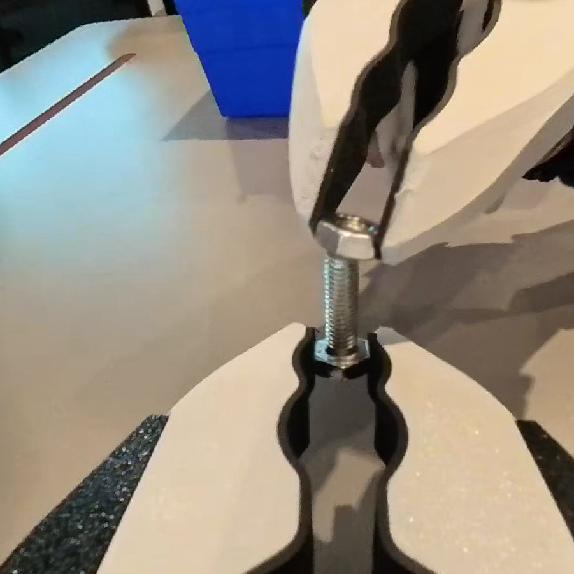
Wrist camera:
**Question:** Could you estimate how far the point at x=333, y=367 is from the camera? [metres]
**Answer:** Approximately 0.121m.

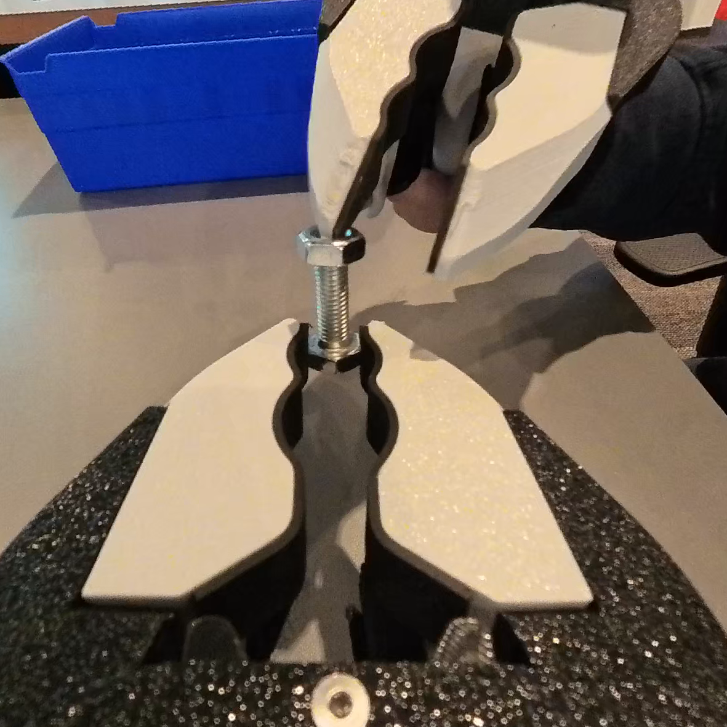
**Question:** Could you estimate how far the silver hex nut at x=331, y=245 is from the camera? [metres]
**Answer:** Approximately 0.109m.

